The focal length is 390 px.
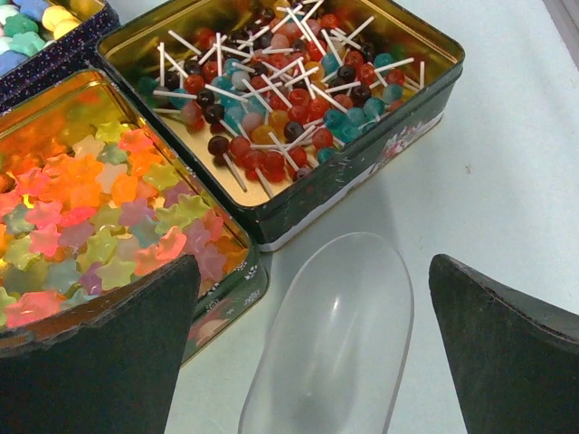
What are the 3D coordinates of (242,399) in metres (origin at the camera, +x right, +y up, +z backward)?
(-0.024, -0.094, -0.202)

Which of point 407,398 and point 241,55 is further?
point 241,55

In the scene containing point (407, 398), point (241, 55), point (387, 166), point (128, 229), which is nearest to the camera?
point (407, 398)

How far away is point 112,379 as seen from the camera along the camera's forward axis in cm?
9.1

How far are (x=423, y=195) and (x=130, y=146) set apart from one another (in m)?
0.198

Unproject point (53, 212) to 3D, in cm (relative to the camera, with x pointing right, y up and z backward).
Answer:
(-14.6, 0.3, -25.0)

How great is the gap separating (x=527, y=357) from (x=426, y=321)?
0.459 feet

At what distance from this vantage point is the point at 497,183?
24.7 centimetres

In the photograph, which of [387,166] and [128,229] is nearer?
[128,229]

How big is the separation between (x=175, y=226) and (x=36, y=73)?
0.447ft

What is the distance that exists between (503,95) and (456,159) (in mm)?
74

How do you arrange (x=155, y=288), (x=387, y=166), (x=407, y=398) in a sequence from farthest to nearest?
(x=387, y=166) → (x=407, y=398) → (x=155, y=288)

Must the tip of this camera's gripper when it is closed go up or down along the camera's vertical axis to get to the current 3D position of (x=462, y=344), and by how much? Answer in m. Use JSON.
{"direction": "down", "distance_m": 0.020}

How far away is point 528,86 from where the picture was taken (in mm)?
284

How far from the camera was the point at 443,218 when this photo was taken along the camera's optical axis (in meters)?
0.239

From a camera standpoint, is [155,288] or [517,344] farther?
[155,288]

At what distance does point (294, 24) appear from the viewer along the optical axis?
30.4 cm

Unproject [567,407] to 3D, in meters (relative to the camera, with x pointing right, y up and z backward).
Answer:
(0.049, -0.033, -0.065)

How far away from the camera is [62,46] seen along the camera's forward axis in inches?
10.19

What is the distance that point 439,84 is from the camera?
0.228 metres

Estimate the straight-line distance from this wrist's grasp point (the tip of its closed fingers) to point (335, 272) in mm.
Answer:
83

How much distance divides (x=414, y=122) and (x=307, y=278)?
0.387 feet

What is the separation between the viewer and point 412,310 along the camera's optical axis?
0.705 ft

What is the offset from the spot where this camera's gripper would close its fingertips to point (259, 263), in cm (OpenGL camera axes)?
(-2.3, -0.5, -4.6)

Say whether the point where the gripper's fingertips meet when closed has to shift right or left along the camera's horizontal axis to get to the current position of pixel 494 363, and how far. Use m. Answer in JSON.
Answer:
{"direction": "right", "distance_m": 0.042}

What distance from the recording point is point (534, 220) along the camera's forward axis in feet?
0.765

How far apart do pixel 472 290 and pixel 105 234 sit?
210mm
